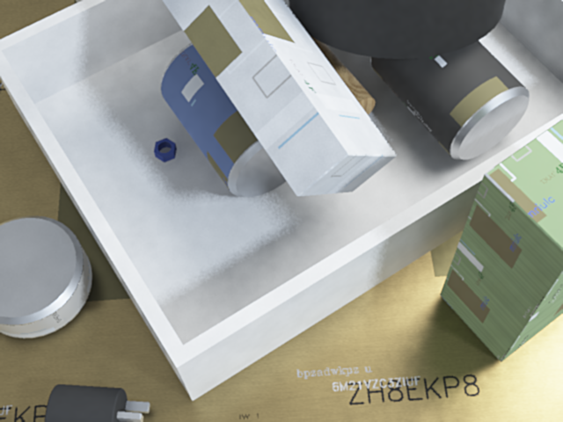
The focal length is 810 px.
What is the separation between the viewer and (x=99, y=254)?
61.3cm

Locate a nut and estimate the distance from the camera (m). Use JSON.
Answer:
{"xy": [164, 144], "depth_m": 0.650}

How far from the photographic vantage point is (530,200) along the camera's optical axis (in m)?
0.429

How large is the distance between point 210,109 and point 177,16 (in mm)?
80

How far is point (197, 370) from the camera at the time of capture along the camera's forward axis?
517mm

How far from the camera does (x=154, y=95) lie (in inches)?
26.73

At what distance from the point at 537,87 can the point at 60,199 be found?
398 millimetres

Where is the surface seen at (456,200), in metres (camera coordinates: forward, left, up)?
(0.551, -0.119, 0.007)

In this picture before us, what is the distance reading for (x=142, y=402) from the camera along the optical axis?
1.793ft

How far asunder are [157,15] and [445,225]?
30.0 centimetres

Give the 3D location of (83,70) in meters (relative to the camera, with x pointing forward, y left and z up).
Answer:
(0.681, 0.167, 0.118)

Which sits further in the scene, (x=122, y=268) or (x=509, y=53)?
(x=509, y=53)

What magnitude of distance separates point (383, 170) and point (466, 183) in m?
0.101

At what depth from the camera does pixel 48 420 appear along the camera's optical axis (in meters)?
0.517

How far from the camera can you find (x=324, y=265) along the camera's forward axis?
20.51 inches

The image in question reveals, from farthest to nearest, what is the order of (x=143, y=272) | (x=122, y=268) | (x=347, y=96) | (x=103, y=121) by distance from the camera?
(x=103, y=121), (x=143, y=272), (x=347, y=96), (x=122, y=268)

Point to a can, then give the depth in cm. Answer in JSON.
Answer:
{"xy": [458, 97], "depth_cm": 58.6}

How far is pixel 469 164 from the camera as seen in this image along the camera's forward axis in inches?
25.09

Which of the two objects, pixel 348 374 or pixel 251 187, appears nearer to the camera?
pixel 348 374
